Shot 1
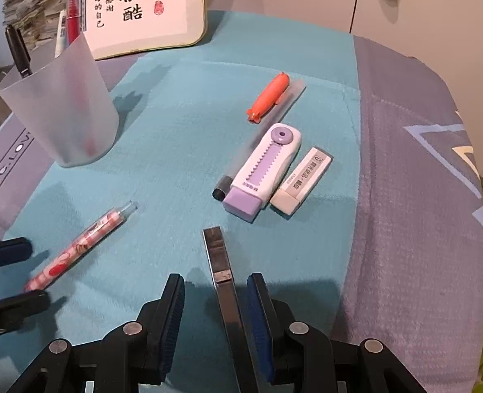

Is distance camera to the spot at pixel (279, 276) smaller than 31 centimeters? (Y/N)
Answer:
Y
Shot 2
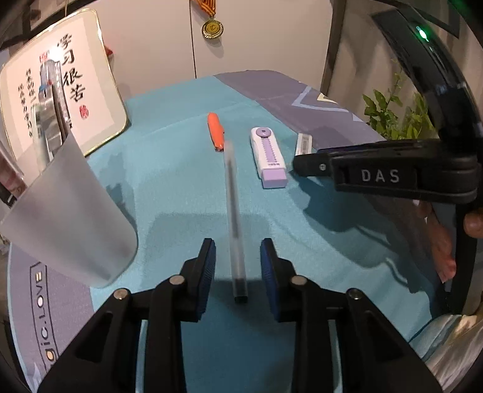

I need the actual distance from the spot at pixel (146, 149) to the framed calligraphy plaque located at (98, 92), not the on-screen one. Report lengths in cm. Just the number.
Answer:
12.5
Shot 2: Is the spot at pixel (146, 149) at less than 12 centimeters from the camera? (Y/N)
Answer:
N
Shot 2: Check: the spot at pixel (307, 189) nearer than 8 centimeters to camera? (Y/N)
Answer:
N
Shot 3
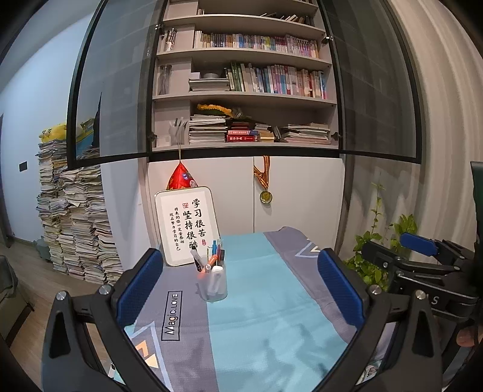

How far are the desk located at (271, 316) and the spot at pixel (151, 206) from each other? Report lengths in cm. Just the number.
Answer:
75.9
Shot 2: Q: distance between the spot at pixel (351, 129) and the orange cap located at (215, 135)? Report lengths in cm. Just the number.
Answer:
19.5
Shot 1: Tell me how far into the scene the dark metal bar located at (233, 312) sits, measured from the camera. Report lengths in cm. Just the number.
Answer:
12.3
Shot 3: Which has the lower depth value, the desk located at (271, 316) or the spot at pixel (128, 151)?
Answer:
desk located at (271, 316)
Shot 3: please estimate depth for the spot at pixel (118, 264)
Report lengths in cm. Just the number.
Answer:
92.5
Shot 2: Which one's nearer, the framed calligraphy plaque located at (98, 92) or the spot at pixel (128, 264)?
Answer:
spot at pixel (128, 264)
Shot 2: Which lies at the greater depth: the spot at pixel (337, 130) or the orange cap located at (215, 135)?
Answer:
spot at pixel (337, 130)
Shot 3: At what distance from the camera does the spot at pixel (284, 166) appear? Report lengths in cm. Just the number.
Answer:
89.4
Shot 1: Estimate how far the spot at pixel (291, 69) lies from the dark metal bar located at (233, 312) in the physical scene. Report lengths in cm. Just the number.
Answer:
23.3
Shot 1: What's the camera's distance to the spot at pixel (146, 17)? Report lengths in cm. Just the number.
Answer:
24.3
